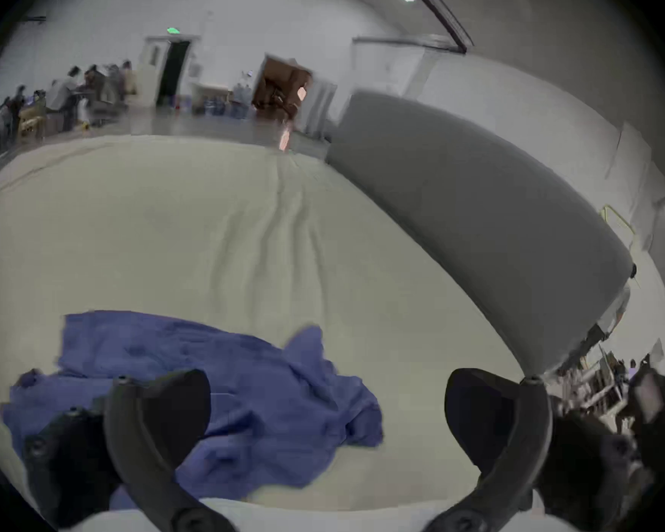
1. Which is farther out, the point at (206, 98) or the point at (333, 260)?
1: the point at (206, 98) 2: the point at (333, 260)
1
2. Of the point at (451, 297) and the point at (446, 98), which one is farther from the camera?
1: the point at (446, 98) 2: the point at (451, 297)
1
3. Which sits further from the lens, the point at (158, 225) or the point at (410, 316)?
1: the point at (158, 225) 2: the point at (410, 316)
2
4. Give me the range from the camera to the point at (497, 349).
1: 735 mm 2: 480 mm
2
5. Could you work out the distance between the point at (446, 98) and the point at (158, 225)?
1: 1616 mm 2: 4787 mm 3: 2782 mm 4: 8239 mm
4
